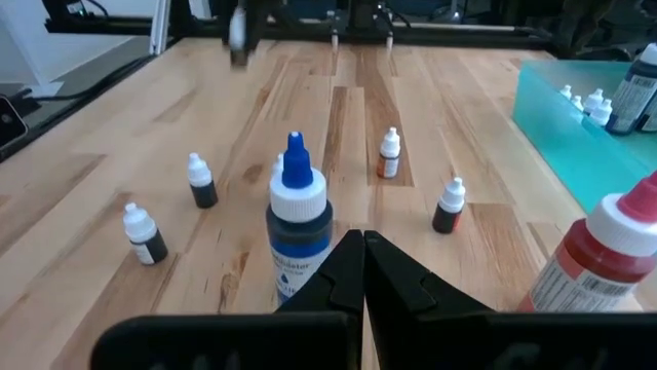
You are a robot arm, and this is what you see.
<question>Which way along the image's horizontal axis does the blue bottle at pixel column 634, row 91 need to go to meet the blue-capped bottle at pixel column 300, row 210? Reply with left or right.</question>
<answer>left</answer>
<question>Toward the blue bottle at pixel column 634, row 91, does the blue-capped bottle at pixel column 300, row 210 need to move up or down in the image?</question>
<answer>up</answer>
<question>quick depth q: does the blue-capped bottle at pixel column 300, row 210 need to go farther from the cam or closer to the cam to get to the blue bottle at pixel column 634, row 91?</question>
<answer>farther</answer>
